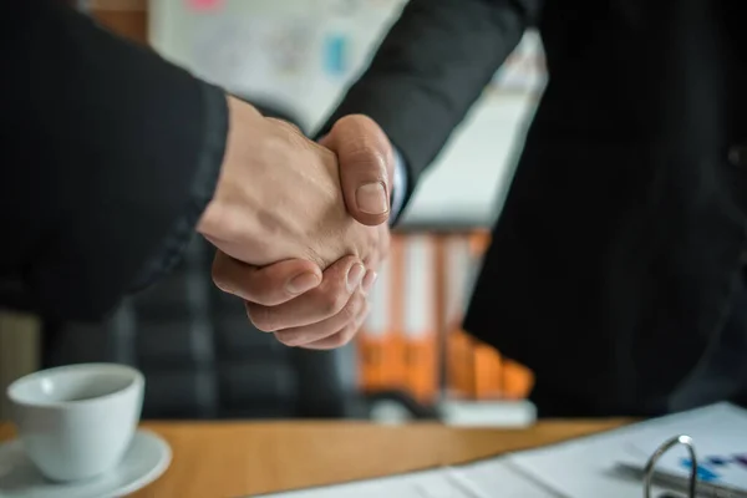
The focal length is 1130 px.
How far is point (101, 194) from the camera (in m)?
0.714
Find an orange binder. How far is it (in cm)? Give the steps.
Pixel: (456, 314)
Edge pixels: (457, 234), (460, 397)
Span in pixels = sqrt((460 - 457)^2 + (397 - 234)^2) = 163 px
Physical span ≈ 29.1 cm
Depth = focal length * physical span / span in pixels = 1130 * 29.1 / 163 = 201.7 cm
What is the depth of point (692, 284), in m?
1.042
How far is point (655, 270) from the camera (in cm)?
106.5
